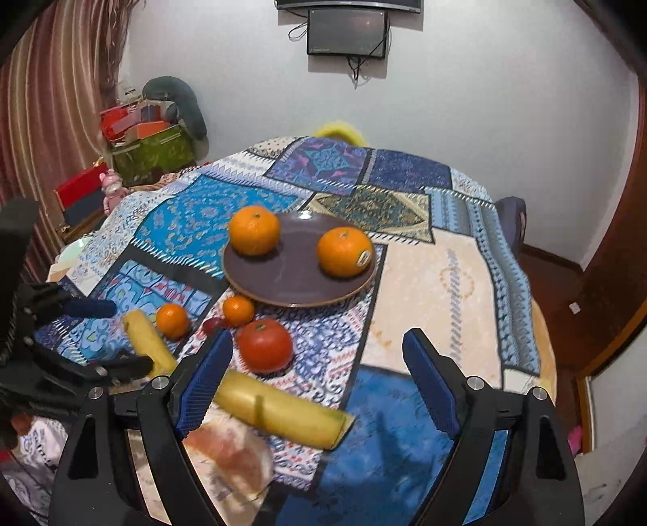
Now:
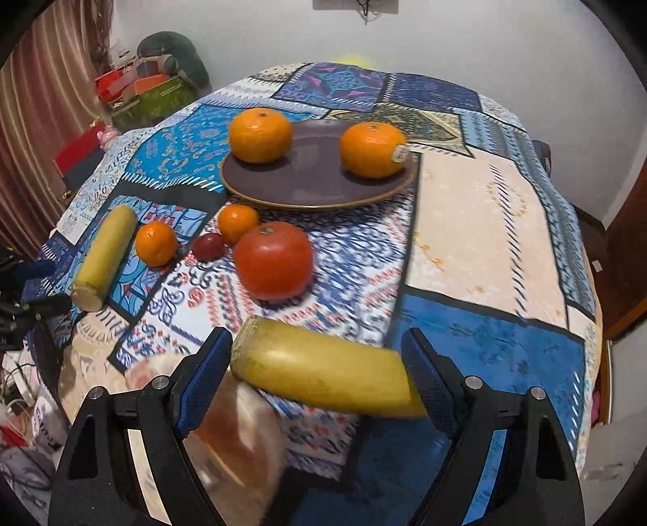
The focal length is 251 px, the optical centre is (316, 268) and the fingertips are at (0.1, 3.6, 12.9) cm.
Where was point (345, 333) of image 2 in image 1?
[313, 397]
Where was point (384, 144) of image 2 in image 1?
[351, 252]
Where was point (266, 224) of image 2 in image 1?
[260, 321]
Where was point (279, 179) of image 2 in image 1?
[269, 273]
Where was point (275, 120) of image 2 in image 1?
[267, 220]
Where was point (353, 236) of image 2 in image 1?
[323, 326]
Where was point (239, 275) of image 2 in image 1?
[240, 352]
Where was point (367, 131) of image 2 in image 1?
[339, 240]
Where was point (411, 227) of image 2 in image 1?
[368, 317]
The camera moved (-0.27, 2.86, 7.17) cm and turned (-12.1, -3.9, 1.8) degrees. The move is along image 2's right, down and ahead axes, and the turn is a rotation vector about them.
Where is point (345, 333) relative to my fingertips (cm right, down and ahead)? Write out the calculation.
Match in image 1: (313, 397)
Lens distortion: too large to triangulate
Estimated depth ≈ 14.6 cm
Right of the camera ≈ 1.8 cm
Down from the camera ≈ 3.9 cm
Offset = (right, down, depth) - fingertips = (1.8, 3.9, 14.6) - (0.1, 3.6, 12.9) = (1.7, 0.3, 1.7) cm
Between the fingers? no
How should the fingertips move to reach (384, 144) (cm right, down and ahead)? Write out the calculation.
Match in image 1: (351, 252)
Lens distortion: too large to triangulate
Estimated depth ≈ 18.7 cm
Right of the camera ≈ 5.8 cm
Down from the camera ≈ -10.4 cm
Offset = (right, down, depth) - fingertips = (5.8, -10.4, 18.7) - (0.1, 3.6, 12.9) = (5.7, -14.0, 5.8) cm
Between the fingers? no
